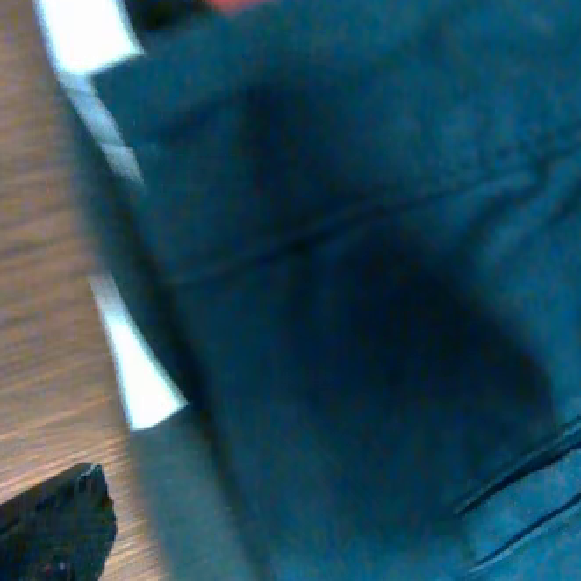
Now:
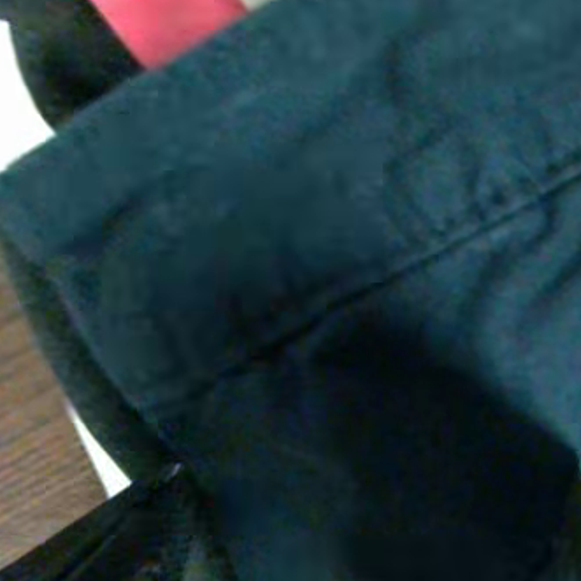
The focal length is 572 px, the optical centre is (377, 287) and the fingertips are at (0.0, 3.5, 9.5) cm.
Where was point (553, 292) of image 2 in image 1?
[535, 238]
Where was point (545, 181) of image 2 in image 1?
[540, 147]
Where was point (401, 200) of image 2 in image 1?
[425, 141]
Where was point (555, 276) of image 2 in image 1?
[538, 226]
